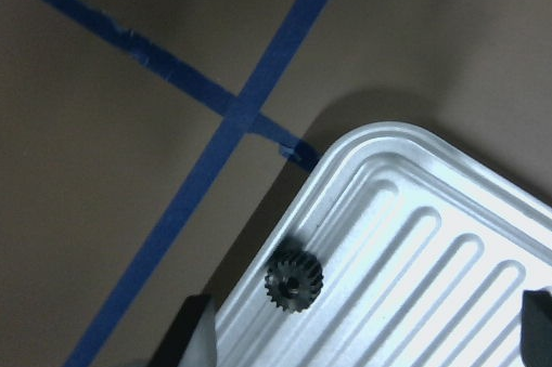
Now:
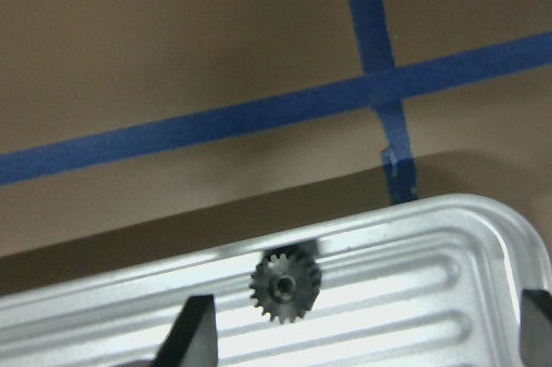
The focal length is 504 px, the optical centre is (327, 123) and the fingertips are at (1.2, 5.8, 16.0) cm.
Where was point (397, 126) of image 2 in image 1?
[273, 129]
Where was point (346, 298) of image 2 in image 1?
[343, 260]
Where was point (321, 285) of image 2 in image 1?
[320, 263]
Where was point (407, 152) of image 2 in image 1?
[294, 139]
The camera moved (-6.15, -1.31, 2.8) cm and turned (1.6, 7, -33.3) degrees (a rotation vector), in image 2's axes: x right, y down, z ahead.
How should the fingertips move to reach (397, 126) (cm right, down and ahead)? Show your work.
Match in image 1: (273, 129)
Lens distortion: small
With the camera's turn undone = (273, 129) rotated by (-1.6, -7, 33.3) degrees = (215, 94)
Disparity in x = 215 - 397 = -182 px
Pixels from centre = 215 - 327 = -112 px
Depth = (focal length * move right - pixels from centre * move ahead) / disparity = (504 * (-6.15) - (-112) * 2.8) / (-182) = (-3099.6 - (-313.6)) / (-182) = -2786 / (-182) = 15.3 cm
Right of the camera = (x - centre x) * depth / focal length = (397 - 327) * 15.3 / 504 = 2.1 cm
Down from the camera = (y - centre y) * depth / focal length = (126 - 123) * 15.3 / 504 = 0.1 cm
Offset = (right, down, depth) - fingertips = (2.1, 0.1, 15.3) - (1.2, 5.8, 16.0) = (0.9, -5.7, -0.7) cm
Is that point where the fingertips would close? no
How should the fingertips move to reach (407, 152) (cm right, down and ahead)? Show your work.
Match in image 1: (294, 139)
Lens distortion: small
With the camera's turn undone = (294, 139) rotated by (-1.6, -7, 33.3) degrees = (227, 114)
Disparity in x = 227 - 407 = -180 px
Pixels from centre = 227 - 327 = -100 px
Depth = (focal length * move right - pixels from centre * move ahead) / disparity = (504 * (-6.15) - (-100) * 2.8) / (-180) = (-3099.6 - (-280)) / (-180) = -2819.6 / (-180) = 15.7 cm
Right of the camera = (x - centre x) * depth / focal length = (407 - 327) * 15.7 / 504 = 2.5 cm
Down from the camera = (y - centre y) * depth / focal length = (152 - 123) * 15.7 / 504 = 0.9 cm
Offset = (right, down, depth) - fingertips = (2.5, 0.9, 15.7) - (1.2, 5.8, 16.0) = (1.3, -4.9, -0.3) cm
Is that point where the fingertips would close? no
